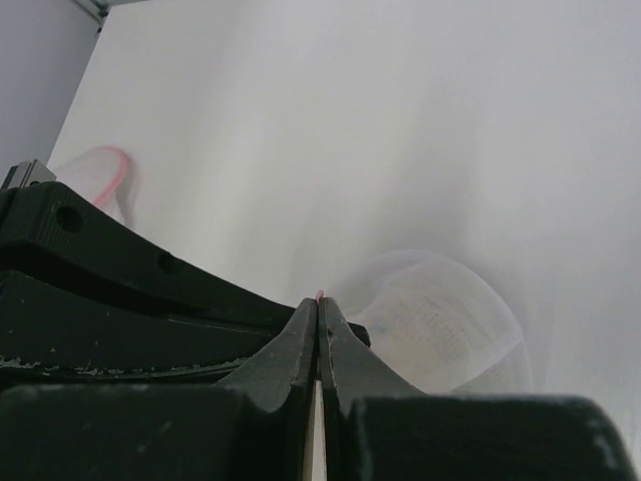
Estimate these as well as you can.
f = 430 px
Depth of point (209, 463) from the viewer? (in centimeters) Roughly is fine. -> 3 cm.
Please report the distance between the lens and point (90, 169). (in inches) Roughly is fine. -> 22 in.
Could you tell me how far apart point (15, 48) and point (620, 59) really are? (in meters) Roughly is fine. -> 0.76 m.
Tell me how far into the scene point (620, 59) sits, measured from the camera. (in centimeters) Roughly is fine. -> 31 cm.
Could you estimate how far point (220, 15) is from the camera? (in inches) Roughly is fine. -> 21 in.
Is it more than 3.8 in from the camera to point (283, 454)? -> No.
